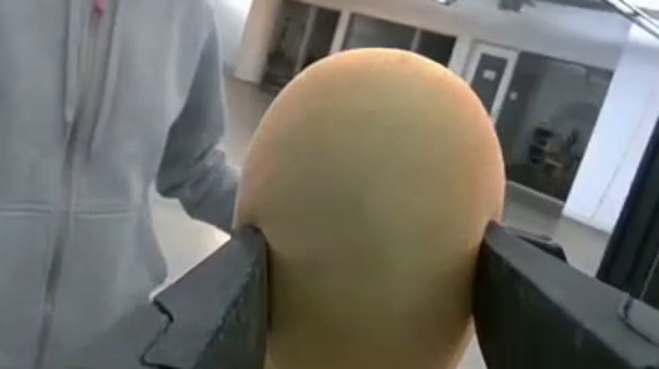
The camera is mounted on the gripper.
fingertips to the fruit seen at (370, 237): 1.5 centimetres
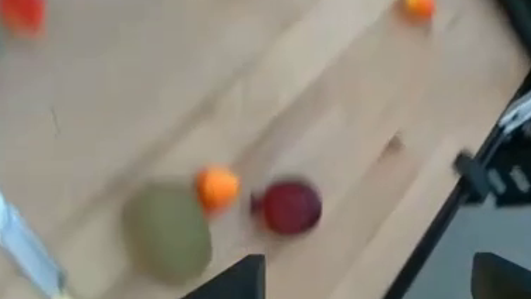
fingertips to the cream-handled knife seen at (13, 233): 25.2 centimetres
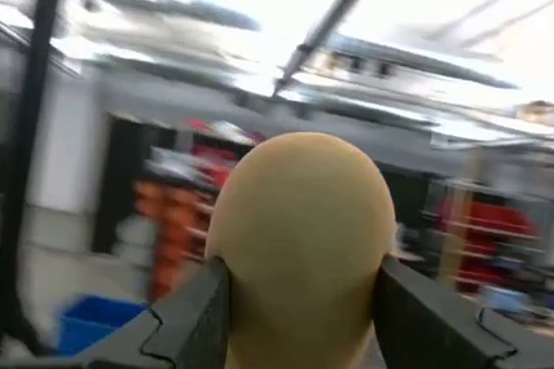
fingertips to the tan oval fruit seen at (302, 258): 1.5 centimetres
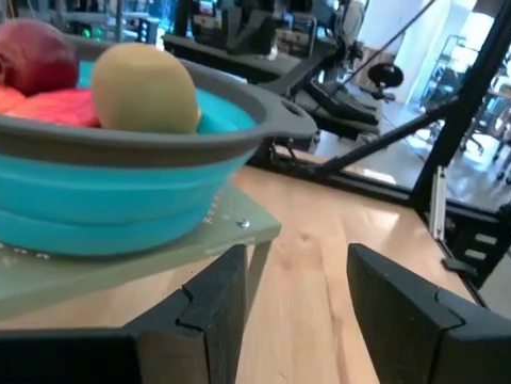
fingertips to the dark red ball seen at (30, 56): 20.2 centimetres
